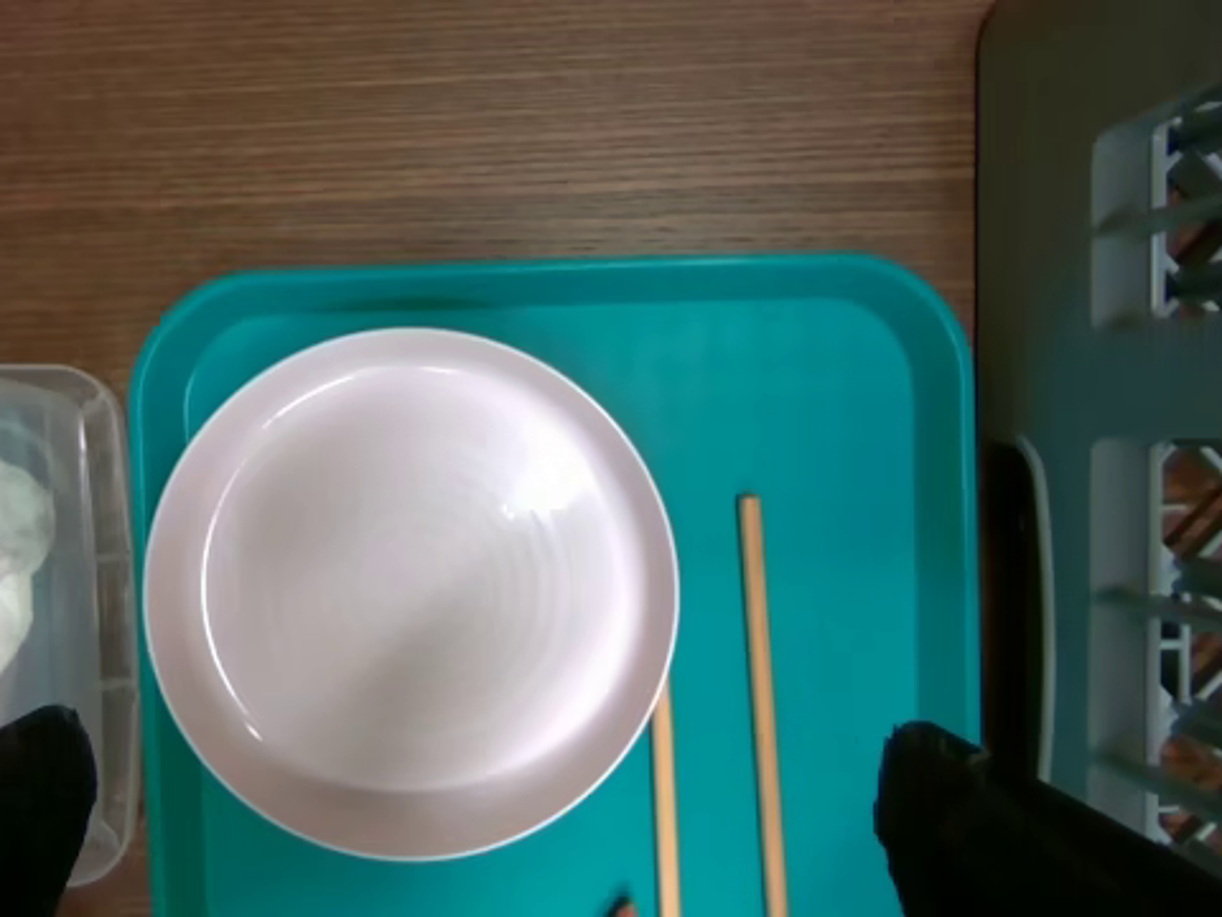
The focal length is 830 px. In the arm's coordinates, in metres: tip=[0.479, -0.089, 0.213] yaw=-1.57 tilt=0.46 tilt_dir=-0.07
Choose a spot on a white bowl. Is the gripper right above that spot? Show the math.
White bowl: pixel (416, 569)
Where the gripper would land: (465, 551)
Error right in the picture ≈ -0.019 m
Error up in the picture ≈ -0.006 m
Picture right, in the arm's axes = (cos(yaw), sin(yaw)) = (cos(-1.57), sin(-1.57)) = (0.001, -1.000)
Picture up, in the arm's axes = (-sin(yaw), cos(yaw)) = (1.000, 0.001)
Move = error right * picture right + error up * picture up = -0.019 * (0.001, -1.000) + (-0.006) * (1.000, 0.001) = (-0.006, 0.019) m
New position = tip + move = (0.479, -0.089) + (-0.006, 0.019) = (0.473, -0.070) m
Distance to move = sqrt((-0.006)^2 + 0.019^2) = 0.01992 m
Lined up (within 0.02 m)? 0.01992 < 0.02, so yes
